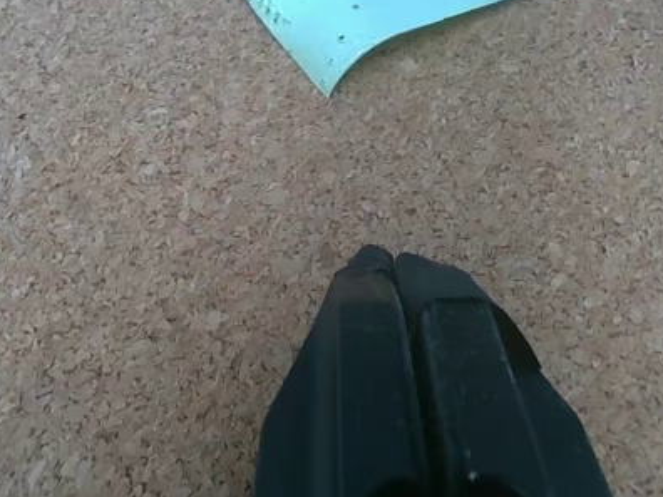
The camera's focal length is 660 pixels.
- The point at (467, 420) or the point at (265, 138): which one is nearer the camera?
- the point at (467, 420)
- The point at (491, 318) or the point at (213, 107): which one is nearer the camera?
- the point at (491, 318)
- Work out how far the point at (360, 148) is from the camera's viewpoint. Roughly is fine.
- 12 centimeters
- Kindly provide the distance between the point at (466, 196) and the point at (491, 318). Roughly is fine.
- 4 centimeters
